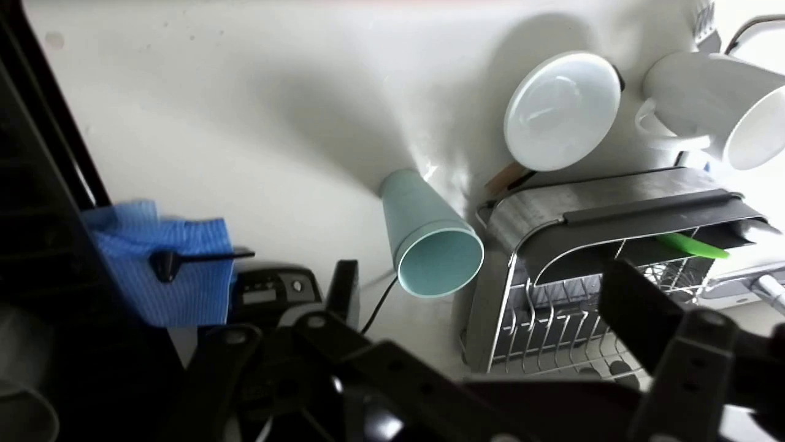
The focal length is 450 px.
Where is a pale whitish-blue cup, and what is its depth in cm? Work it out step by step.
Pixel: (437, 250)
Edges: (382, 202), (464, 285)
Size in the image = √((464 - 382)² + (285 - 202)²) = 117 px
Physical size ≈ 12.7 cm
Distance = focal length × physical size / size in the image = 450 × 12.7 / 117 = 48.8 cm
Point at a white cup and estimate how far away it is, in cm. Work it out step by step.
Pixel: (715, 100)
Edges: (705, 148), (729, 57)
Size in the image = √((729 - 705)² + (148 - 57)²) = 94 px
Physical size ≈ 9.9 cm
Distance = focal length × physical size / size in the image = 450 × 9.9 / 94 = 47.4 cm
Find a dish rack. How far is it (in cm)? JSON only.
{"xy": [562, 228], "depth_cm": 46.6}
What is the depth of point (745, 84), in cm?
43.1
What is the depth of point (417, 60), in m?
0.455
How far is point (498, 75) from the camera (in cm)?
48.9
